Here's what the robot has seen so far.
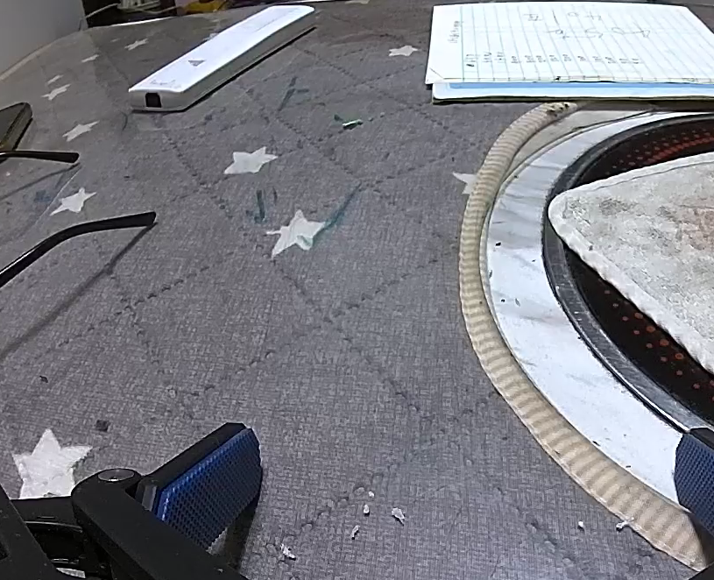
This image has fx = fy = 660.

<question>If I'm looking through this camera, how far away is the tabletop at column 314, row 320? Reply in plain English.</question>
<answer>From the lens, the tabletop at column 314, row 320 is about 20.4 centimetres away.</answer>
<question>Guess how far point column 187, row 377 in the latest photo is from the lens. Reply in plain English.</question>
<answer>The camera is separated from point column 187, row 377 in the latest photo by 19.2 centimetres.</answer>
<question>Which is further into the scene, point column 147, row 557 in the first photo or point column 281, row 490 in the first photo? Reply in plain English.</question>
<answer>Between point column 147, row 557 in the first photo and point column 281, row 490 in the first photo, the greater distance from the camera belongs to point column 281, row 490 in the first photo.</answer>
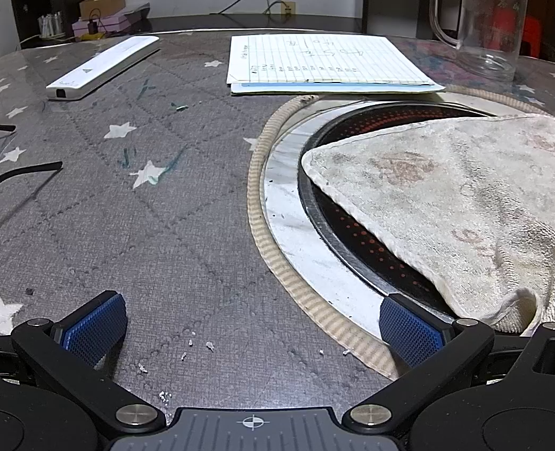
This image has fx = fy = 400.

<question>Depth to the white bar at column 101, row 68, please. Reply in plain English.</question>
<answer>By my estimate, the white bar at column 101, row 68 is 35.1 centimetres from the camera.</answer>
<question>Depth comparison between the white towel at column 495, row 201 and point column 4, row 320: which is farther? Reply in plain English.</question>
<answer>Comparing how far the white towel at column 495, row 201 and point column 4, row 320 are from the camera, the farther is the white towel at column 495, row 201.</answer>
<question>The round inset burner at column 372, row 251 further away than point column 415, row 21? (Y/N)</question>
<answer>N</answer>
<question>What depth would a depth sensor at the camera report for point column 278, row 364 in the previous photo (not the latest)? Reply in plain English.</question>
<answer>The camera sees point column 278, row 364 in the previous photo (not the latest) at a depth of 19.0 centimetres.</answer>
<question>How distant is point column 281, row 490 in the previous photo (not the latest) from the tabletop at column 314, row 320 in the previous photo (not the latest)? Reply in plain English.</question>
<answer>The distance from the tabletop at column 314, row 320 in the previous photo (not the latest) to point column 281, row 490 in the previous photo (not the latest) is 6.2 centimetres.</answer>
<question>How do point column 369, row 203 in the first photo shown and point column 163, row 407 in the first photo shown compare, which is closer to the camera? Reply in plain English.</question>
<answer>Depth-wise, of point column 369, row 203 in the first photo shown and point column 163, row 407 in the first photo shown, the nearer is point column 163, row 407 in the first photo shown.</answer>
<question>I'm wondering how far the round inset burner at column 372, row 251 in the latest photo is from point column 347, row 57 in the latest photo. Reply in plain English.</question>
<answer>The direct distance between point column 347, row 57 in the latest photo and the round inset burner at column 372, row 251 in the latest photo works out to 27.0 centimetres.</answer>
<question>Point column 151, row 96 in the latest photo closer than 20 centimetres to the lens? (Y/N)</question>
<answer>N</answer>
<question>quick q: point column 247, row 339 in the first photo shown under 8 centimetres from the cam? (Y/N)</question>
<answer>N</answer>
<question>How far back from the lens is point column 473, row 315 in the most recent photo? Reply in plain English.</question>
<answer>The estimated depth of point column 473, row 315 in the most recent photo from the camera is 15.5 centimetres.</answer>
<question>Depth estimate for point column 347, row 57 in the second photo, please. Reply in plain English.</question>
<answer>Along the camera's viewing axis, point column 347, row 57 in the second photo is 38.3 centimetres out.</answer>
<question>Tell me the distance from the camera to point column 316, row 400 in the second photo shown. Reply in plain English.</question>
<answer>Point column 316, row 400 in the second photo shown has a depth from the camera of 13.0 centimetres.</answer>
